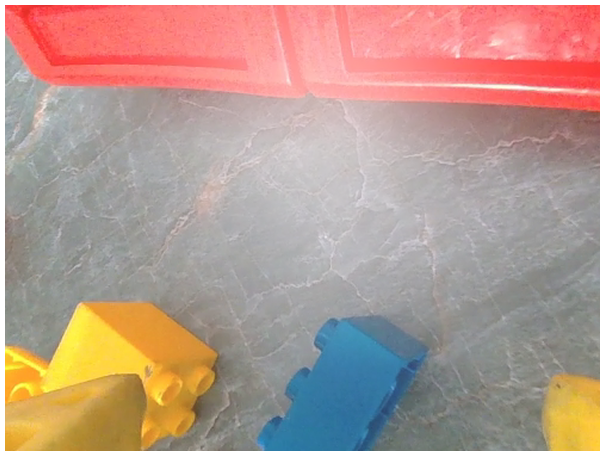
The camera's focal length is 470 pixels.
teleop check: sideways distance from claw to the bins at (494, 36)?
Right 34 mm
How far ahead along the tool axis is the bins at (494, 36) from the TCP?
~45 mm
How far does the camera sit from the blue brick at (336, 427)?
~114 mm
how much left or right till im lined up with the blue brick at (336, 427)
Left 2 mm
